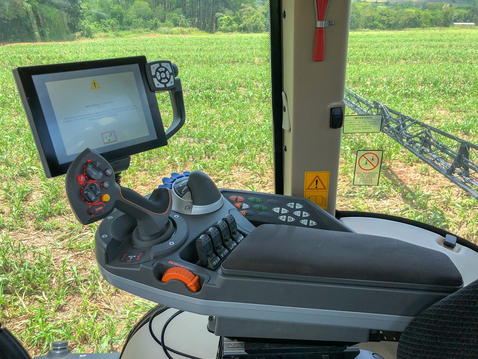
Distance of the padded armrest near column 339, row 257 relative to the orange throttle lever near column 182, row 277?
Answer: 29.8 cm
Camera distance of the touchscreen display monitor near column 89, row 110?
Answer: About 88.6 cm from the camera.
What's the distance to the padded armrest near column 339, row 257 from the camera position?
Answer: Approximately 87.8 cm.
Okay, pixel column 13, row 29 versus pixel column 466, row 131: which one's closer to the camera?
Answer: Pixel column 13, row 29.
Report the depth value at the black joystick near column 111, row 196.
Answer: It's about 82.9 cm away.
